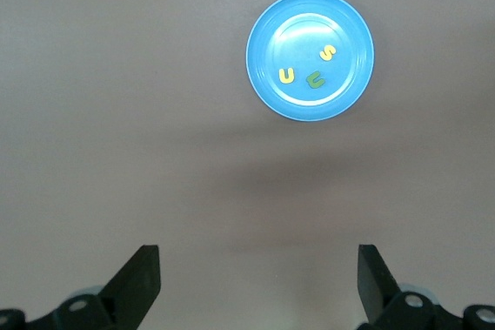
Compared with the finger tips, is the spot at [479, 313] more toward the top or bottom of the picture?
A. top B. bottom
B

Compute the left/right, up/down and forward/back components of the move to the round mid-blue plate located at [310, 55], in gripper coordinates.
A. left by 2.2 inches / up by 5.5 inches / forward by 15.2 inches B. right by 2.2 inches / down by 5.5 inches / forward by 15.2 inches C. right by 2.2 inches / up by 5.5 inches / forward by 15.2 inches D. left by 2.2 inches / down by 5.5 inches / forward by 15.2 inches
C

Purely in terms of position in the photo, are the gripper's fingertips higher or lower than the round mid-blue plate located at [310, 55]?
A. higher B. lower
B

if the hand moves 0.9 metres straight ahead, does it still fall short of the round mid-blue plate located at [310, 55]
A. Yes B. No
B

